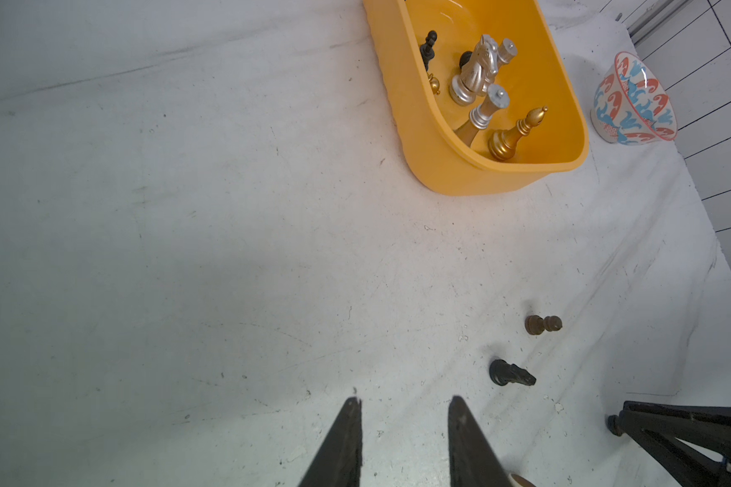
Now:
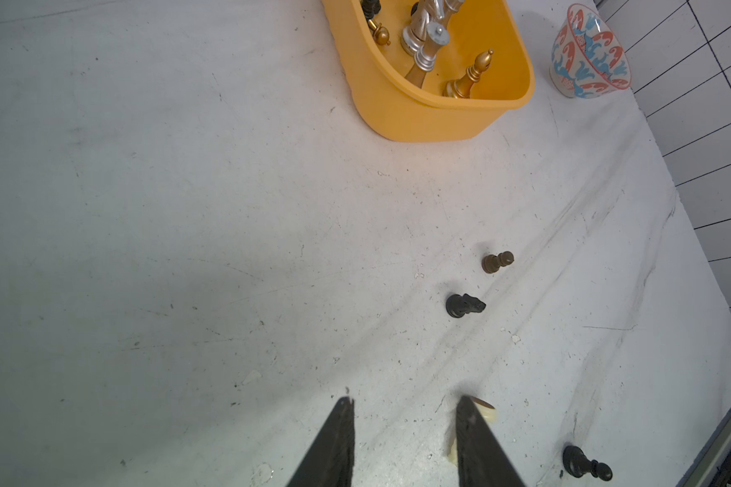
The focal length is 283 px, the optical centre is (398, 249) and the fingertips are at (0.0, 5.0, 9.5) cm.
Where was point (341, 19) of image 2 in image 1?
[398, 75]
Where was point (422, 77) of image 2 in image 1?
[474, 133]
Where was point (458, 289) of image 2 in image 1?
[502, 353]
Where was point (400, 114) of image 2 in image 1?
[450, 171]
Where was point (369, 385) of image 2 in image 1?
[412, 461]
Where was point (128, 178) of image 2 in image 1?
[187, 238]
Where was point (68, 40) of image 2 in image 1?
[140, 97]
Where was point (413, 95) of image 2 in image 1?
[468, 158]
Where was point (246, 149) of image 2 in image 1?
[299, 205]
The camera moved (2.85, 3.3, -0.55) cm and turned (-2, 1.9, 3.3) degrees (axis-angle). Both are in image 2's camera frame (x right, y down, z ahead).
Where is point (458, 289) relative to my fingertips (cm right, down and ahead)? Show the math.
Same point in image 1: (502, 353)
Lens distortion: small, but non-square pixels can throw off triangulation
Depth ≈ 23.4 cm
Right of the camera ≈ 4.9 cm
Down from the camera ≈ 3.1 cm
From the fingertips = (right, down, depth) - fingertips = (4.9, 3.1, 23.4) - (0.0, 5.0, 9.5) = (4.9, -1.9, 13.9) cm
Would closing now pinch that exact spot? no
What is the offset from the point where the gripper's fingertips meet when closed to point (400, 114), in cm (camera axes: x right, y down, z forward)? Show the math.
Same point in image 1: (450, 171)
Lens distortion: small, but non-square pixels can throw off triangulation
Depth ≈ 20.6 cm
Right of the camera ≈ 0.1 cm
Down from the camera ≈ -9.2 cm
From the fingertips = (right, down, depth) - fingertips = (0.1, -9.2, 20.6) - (0.0, 5.0, 9.5) = (0.1, -14.2, 11.1) cm
Would closing now pinch that exact spot? no
